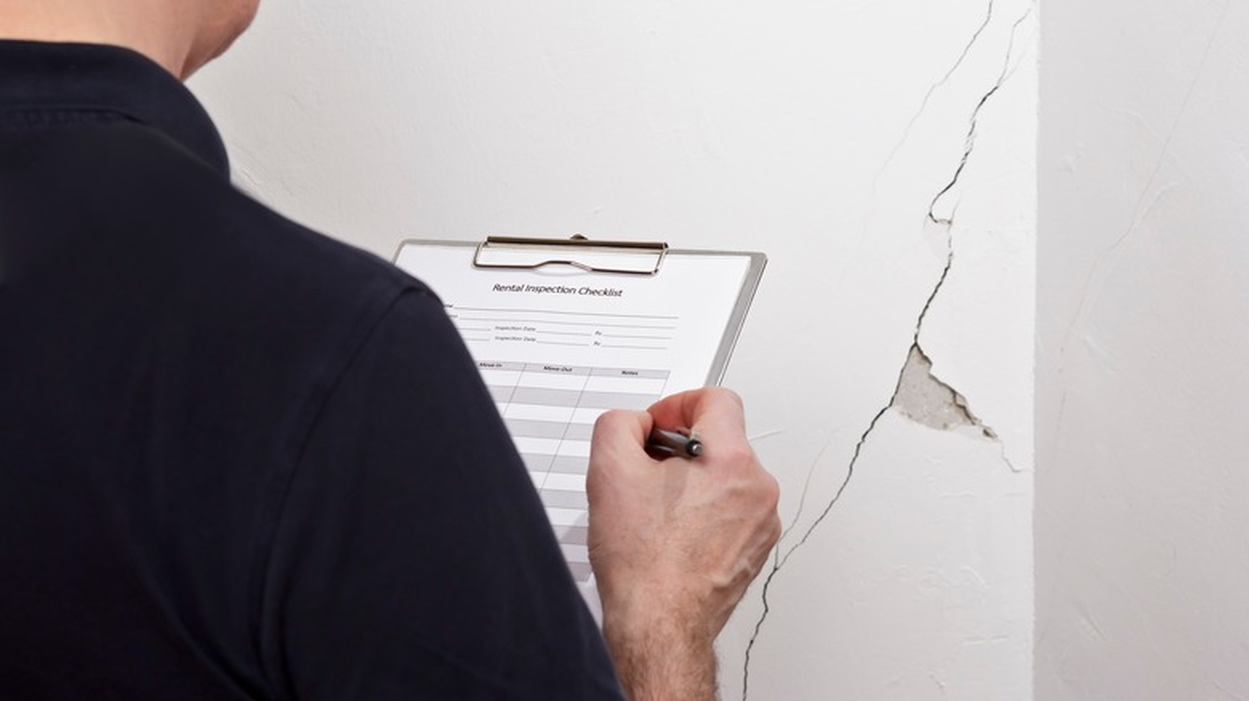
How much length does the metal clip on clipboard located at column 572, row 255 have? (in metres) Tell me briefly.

About 0.12 m, I think.

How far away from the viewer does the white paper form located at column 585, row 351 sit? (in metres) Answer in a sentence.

I'd estimate 1.30 m.

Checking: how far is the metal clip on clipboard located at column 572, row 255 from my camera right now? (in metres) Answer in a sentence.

The depth is 1.34 m.

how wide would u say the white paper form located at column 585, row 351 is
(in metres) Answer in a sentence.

I'd put it at 0.20 m.

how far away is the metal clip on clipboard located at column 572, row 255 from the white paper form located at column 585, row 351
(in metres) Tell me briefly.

roughly 0.08 m

